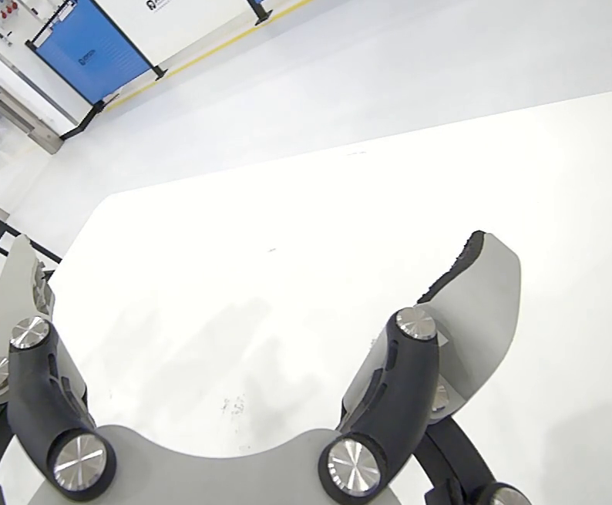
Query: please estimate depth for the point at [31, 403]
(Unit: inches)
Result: 2.5 in
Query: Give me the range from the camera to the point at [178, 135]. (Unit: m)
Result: 2.512 m
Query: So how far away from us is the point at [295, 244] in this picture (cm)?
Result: 41.7 cm
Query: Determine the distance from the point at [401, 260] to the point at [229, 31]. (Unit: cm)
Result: 345.9 cm
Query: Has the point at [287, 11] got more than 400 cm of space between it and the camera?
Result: No
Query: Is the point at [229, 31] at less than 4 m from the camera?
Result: Yes
